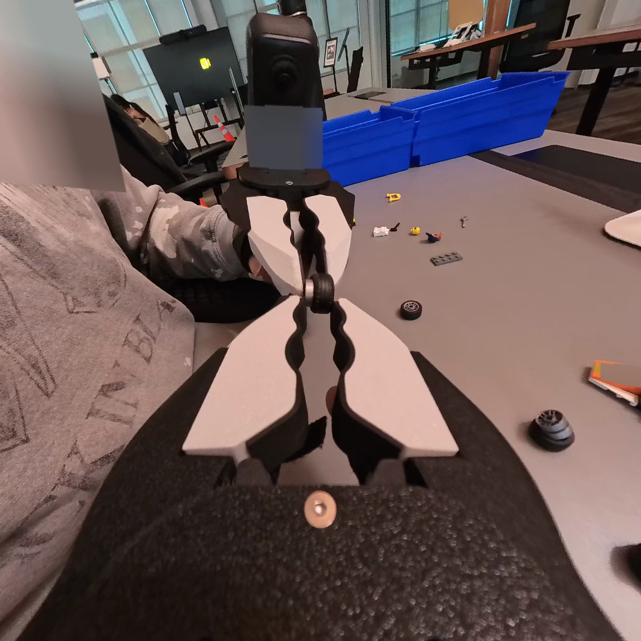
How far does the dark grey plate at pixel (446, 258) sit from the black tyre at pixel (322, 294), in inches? 10.1
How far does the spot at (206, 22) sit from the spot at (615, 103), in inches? 243.4
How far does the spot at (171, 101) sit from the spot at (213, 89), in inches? 27.2
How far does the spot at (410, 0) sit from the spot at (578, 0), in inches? 101.9
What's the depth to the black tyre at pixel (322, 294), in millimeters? 136
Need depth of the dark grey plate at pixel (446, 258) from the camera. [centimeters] 33.0
